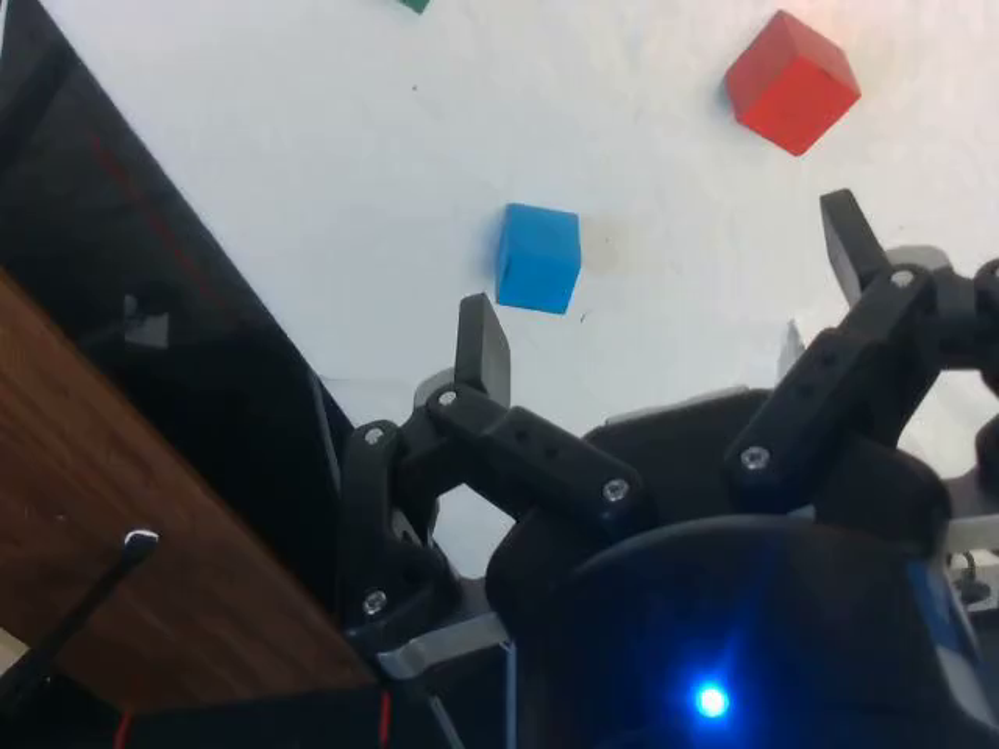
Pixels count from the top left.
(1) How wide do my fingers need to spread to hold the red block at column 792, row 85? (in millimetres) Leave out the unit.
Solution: 67
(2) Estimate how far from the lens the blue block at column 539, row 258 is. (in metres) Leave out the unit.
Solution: 0.610
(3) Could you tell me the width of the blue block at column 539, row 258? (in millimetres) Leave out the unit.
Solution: 55
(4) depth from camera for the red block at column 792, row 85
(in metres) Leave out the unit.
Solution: 0.510
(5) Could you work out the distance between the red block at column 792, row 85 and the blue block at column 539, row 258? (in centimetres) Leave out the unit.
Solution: 18.2
